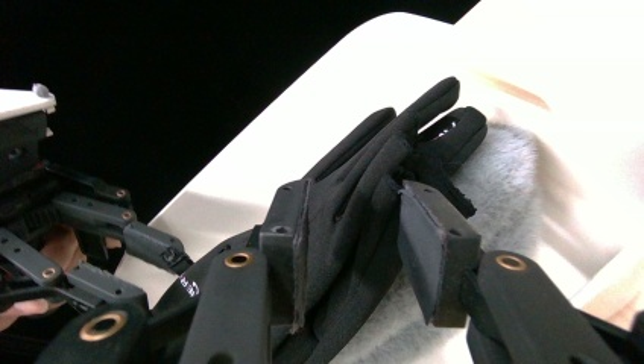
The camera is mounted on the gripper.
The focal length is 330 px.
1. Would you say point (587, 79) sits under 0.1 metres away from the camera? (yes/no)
no
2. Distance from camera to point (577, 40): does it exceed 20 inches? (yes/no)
no
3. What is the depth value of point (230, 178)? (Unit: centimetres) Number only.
26
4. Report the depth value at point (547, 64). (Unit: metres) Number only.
0.24
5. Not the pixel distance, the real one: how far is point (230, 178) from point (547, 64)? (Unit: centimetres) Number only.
25
